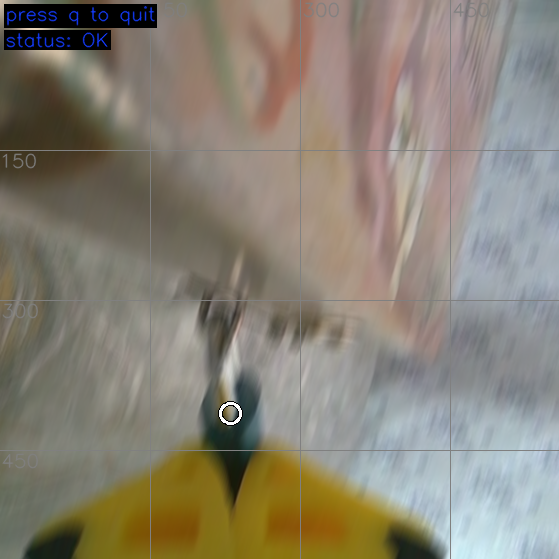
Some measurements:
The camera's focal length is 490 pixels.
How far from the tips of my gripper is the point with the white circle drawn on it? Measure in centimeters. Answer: around 1.3 cm
